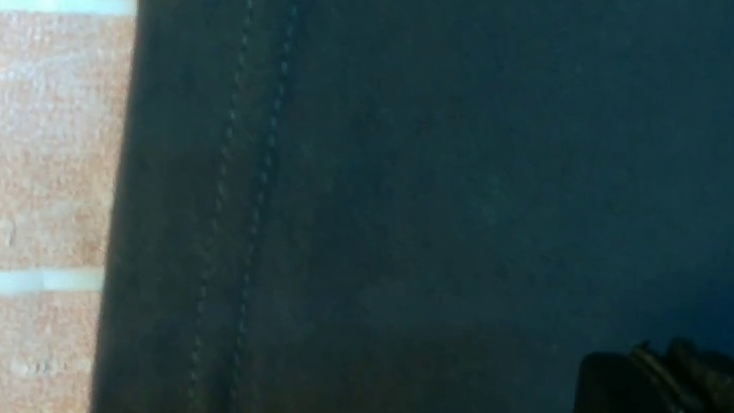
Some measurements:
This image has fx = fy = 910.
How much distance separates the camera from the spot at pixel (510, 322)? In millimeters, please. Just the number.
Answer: 145
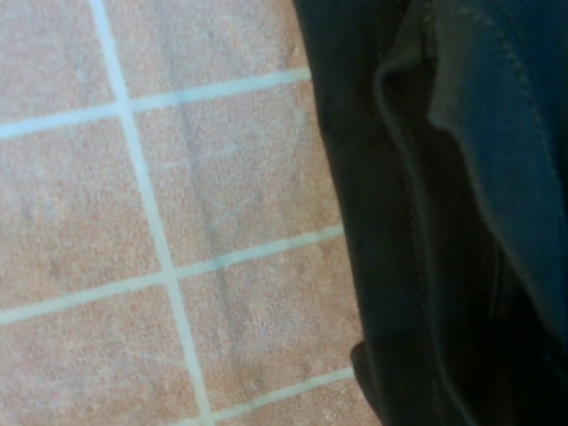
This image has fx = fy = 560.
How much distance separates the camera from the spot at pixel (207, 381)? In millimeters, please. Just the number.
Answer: 146
